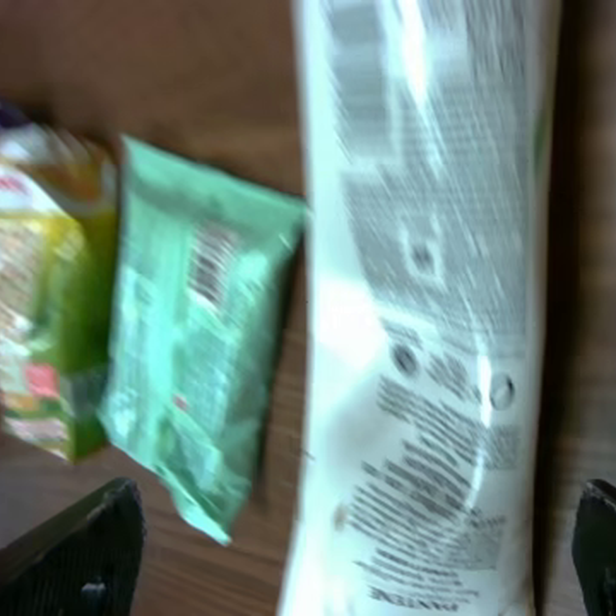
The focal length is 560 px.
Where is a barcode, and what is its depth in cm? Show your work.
Location: (214, 248)
Endpoints: (203, 299), (219, 229)
Size in the image = sqrt((219 - 203)^2 + (299 - 229)^2) = 72 px
Physical size: about 2.4 cm
Depth = focal length * physical size / size in the image = 560 * 2.4 / 72 = 18.7 cm
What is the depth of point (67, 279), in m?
0.220
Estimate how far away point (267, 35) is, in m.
0.165
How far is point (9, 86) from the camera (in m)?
0.273
